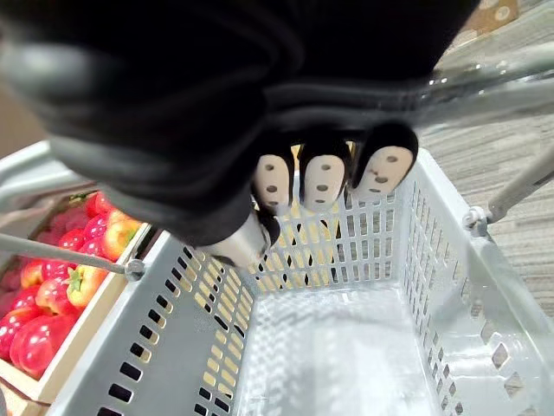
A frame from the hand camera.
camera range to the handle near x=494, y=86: 6.3 centimeters
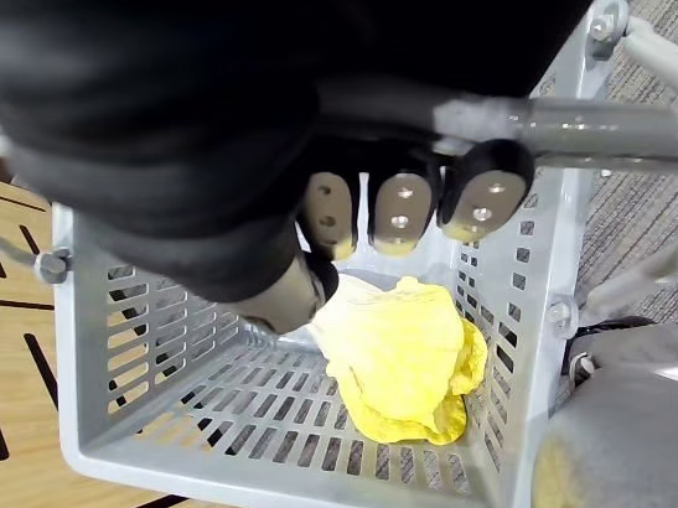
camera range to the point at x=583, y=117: 7.3 centimeters
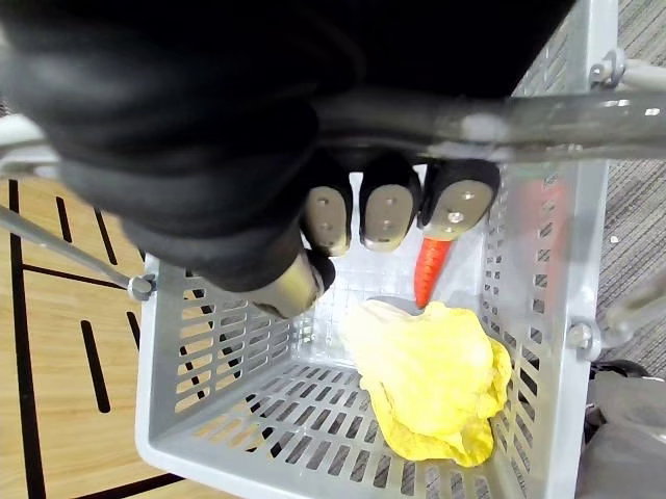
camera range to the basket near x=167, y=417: 24.8 centimeters
